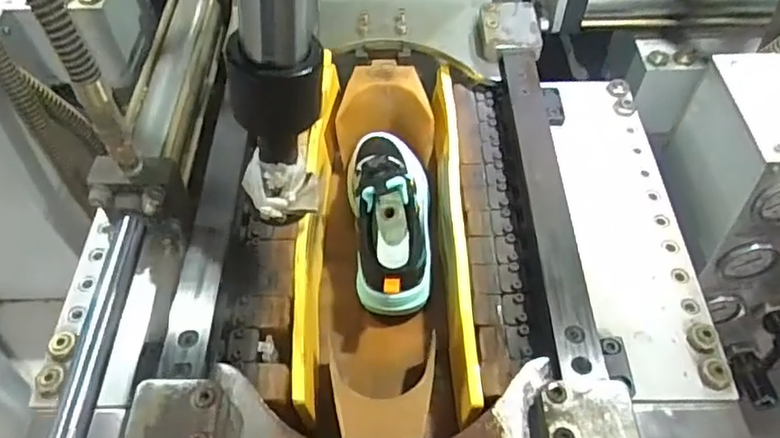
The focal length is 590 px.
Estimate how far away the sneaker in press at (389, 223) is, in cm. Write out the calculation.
Edges: (388, 133), (391, 315)
Physical size ≈ 18.5 cm
Apparent size = √((391 - 388)² + (315 - 133)²) = 182 px
Distance = focal length × physical size / apparent size = 590 × 18.5 / 182 = 60.0 cm
